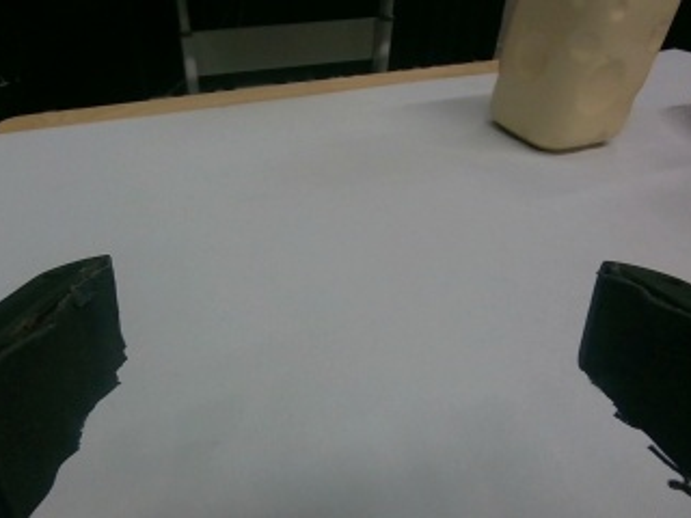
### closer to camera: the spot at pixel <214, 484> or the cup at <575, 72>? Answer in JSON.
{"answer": "spot at pixel <214, 484>"}

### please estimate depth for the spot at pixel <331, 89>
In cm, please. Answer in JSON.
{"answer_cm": 51.5}

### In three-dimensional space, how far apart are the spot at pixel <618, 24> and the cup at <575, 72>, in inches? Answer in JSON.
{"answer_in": 1.3}

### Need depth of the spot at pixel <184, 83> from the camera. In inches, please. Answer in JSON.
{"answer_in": 63.7}

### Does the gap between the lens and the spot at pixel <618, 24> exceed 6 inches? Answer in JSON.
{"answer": true}

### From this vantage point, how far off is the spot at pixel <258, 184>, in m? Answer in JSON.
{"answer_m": 0.309}

